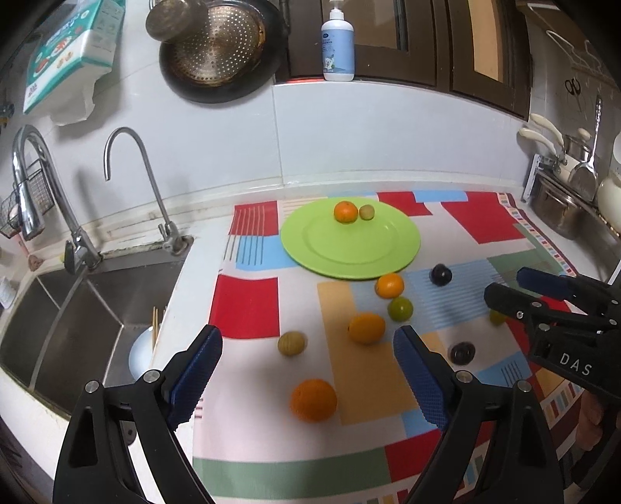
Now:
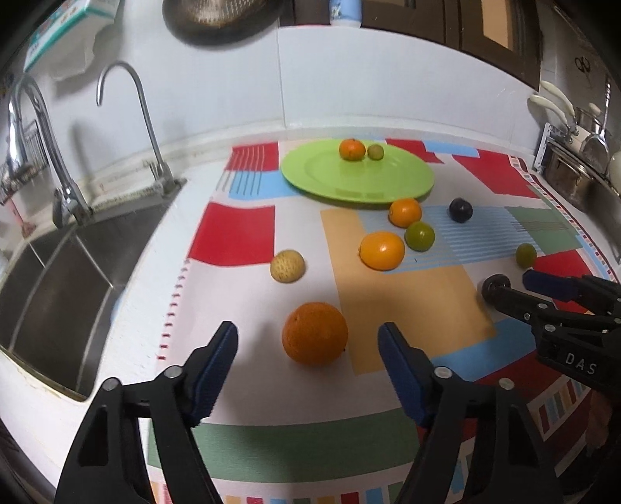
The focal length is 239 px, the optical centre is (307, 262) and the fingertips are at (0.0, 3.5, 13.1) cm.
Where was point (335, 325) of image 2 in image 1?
[328, 397]
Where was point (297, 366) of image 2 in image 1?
[300, 421]
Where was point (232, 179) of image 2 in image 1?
[237, 245]
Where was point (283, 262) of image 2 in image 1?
[288, 343]
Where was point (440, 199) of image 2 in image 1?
[425, 258]
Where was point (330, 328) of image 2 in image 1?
[324, 400]
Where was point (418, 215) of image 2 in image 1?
[400, 289]
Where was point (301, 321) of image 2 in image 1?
[303, 396]
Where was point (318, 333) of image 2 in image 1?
[316, 404]
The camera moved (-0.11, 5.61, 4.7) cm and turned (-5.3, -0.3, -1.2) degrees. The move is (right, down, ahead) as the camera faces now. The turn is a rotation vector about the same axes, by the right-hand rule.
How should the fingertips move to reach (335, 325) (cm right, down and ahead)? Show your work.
Same point in image 1: (328, 397)
Lens distortion: too large to triangulate
Estimated depth ~ 13.0 cm
Right of the camera = (x - centre x) * depth / focal length = (335 - 307) * 13.0 / 239 = 1.5 cm
Down from the camera = (y - centre y) * depth / focal length = (325 - 262) * 13.0 / 239 = 3.4 cm
Offset = (right, down, depth) - fingertips = (1.5, 3.4, 13.0) - (0.0, 3.5, 13.1) = (1.5, -0.1, -0.1) cm
Between the fingers? yes
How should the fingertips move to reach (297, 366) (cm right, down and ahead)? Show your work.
Same point in image 1: (300, 421)
Lens distortion: too large to triangulate
Estimated depth ~ 14.3 cm
Right of the camera ~ -0.7 cm
Down from the camera ~ 6.6 cm
Offset = (right, down, depth) - fingertips = (-0.7, 6.6, 14.3) - (0.0, 3.5, 13.1) = (-0.7, 3.1, 1.2) cm
Between the fingers? no
